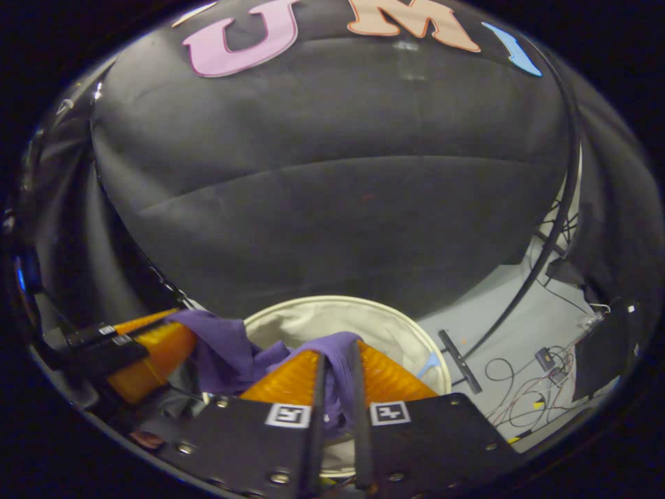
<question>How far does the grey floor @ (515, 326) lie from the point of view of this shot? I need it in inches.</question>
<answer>32.0</answer>
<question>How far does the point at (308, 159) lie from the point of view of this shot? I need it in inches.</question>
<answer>16.0</answer>
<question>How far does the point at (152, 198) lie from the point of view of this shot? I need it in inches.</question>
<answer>15.7</answer>
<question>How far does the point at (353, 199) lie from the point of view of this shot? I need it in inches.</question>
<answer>18.1</answer>
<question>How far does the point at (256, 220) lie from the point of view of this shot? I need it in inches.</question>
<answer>18.5</answer>
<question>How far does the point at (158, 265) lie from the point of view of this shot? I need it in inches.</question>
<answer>20.4</answer>
